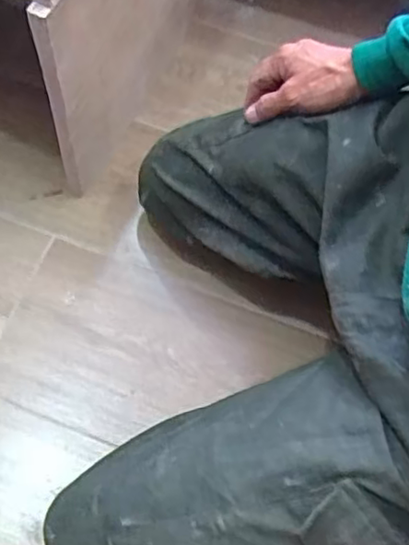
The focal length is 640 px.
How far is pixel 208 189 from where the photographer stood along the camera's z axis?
0.652 m

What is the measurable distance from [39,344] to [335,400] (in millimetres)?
359

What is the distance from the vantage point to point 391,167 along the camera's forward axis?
539 mm

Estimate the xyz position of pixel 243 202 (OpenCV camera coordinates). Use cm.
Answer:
(3.9, -7.1, 63.2)

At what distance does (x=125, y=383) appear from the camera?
71.9 centimetres

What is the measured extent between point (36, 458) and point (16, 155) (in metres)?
0.387

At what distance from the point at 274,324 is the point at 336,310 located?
0.244 meters

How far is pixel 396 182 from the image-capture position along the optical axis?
0.536 m

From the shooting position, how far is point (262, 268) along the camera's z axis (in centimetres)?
66.6

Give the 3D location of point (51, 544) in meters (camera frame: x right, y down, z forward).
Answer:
(-0.135, 0.238, 0.565)

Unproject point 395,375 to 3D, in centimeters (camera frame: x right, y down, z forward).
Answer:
(13.7, 7.3, 46.5)

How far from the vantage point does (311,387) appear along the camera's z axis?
52.3cm

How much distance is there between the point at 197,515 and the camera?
0.498 meters

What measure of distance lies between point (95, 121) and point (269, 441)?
41.6 centimetres

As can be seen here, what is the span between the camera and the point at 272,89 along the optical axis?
590mm

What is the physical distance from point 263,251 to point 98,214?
0.252 metres

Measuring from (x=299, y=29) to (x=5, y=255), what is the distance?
548 millimetres

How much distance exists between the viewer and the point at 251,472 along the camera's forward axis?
0.484 meters
